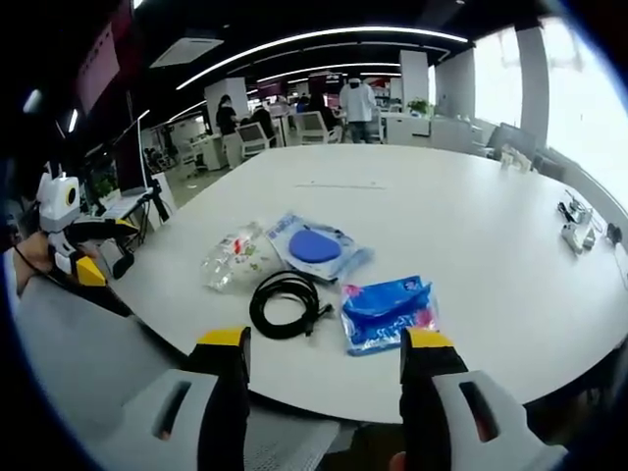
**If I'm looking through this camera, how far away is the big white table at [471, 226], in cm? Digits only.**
40.6

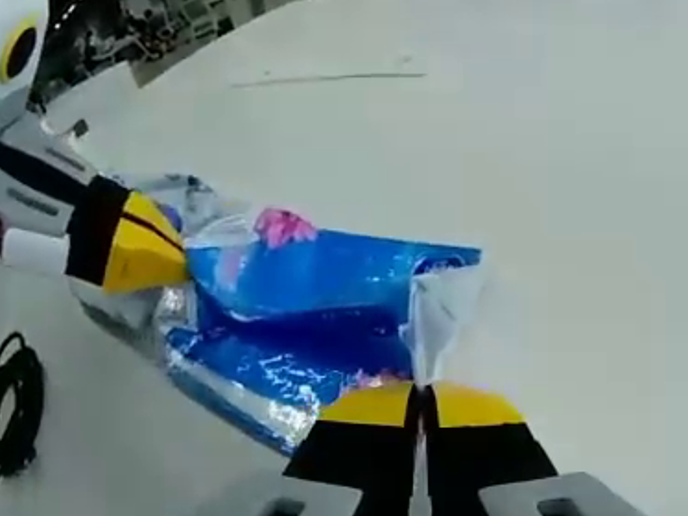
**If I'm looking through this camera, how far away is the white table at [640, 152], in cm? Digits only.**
17.4

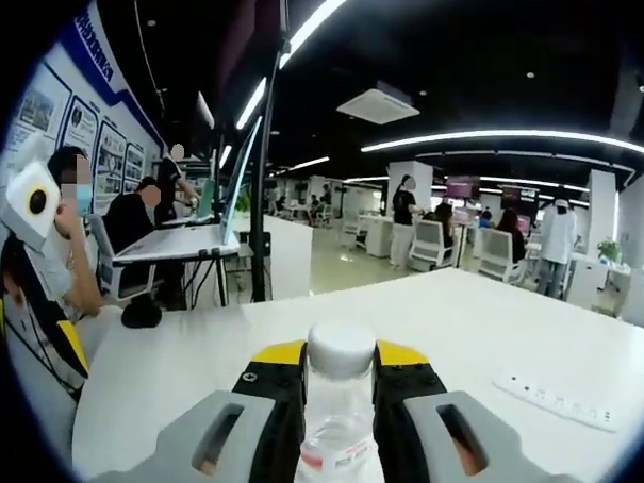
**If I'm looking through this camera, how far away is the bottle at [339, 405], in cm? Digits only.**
22.1

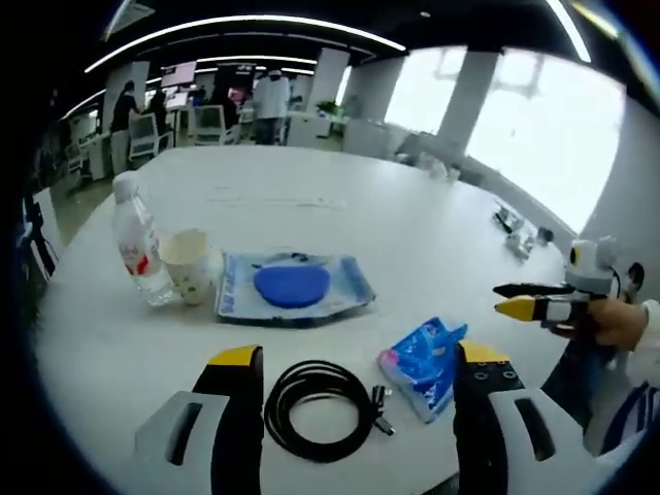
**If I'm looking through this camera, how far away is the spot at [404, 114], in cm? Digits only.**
328.7

